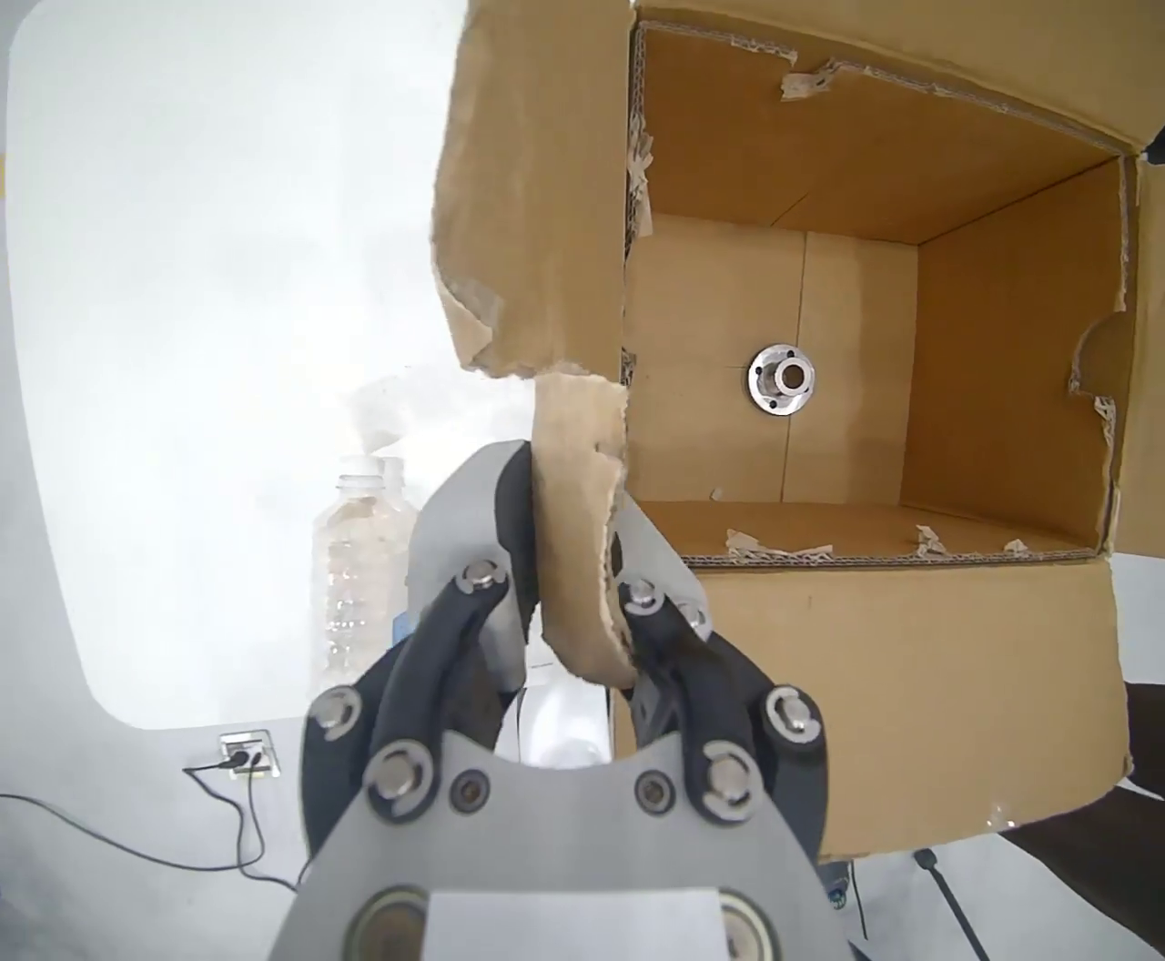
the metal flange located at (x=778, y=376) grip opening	0.053 metres
